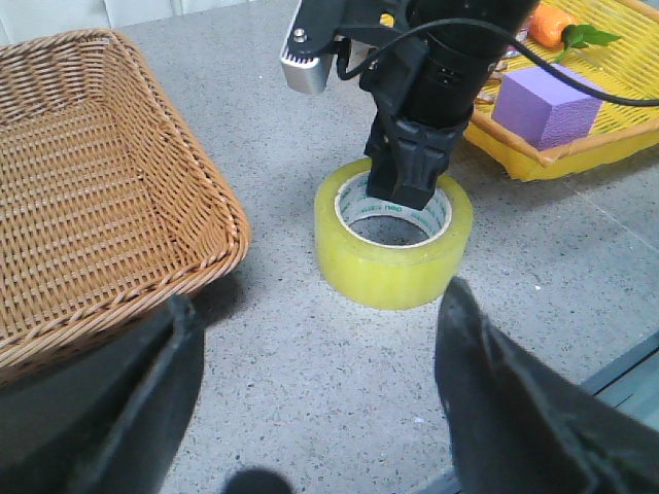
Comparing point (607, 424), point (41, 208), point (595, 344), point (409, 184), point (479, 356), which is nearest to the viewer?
point (607, 424)

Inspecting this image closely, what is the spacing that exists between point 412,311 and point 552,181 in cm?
19.4

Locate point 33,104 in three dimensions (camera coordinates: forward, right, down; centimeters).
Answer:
(48.1, -28.0, -11.3)

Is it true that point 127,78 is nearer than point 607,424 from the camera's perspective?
No

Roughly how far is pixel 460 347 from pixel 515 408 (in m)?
0.020

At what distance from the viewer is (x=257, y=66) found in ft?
1.919

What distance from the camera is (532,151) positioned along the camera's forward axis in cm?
36.5

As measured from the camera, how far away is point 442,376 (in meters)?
0.107

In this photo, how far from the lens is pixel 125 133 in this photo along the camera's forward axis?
45.3cm

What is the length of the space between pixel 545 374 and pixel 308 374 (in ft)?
0.816

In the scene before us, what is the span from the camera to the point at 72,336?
0.850 feet

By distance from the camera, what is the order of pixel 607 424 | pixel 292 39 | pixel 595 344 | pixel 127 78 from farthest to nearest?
pixel 127 78
pixel 595 344
pixel 292 39
pixel 607 424

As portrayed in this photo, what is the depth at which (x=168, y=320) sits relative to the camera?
0.312 feet

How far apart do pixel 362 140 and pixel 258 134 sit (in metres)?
0.101

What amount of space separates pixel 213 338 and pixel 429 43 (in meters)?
0.222

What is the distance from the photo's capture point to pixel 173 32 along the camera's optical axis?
2.104 ft

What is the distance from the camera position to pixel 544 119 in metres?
0.407

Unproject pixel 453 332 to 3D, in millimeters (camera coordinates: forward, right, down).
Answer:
(102, 25, 22)

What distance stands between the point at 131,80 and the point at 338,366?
1.015 feet

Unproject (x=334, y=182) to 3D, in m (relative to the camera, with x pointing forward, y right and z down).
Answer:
(0.370, 0.003, -0.030)

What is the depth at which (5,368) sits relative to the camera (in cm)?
25.5

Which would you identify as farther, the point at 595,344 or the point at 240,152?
the point at 240,152
